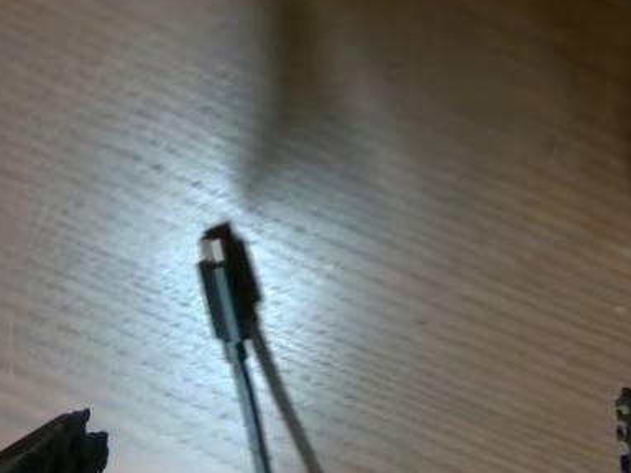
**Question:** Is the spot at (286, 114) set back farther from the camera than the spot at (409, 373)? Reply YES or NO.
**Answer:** NO

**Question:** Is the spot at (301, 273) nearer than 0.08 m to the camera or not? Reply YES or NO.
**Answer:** NO

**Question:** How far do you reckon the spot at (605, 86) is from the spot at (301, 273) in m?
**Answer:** 0.089

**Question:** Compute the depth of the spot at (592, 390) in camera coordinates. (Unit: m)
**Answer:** 0.155

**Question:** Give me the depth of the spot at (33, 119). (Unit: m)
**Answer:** 0.140

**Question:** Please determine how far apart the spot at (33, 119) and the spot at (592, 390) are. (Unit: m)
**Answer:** 0.174

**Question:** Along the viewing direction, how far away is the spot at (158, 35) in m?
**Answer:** 0.128

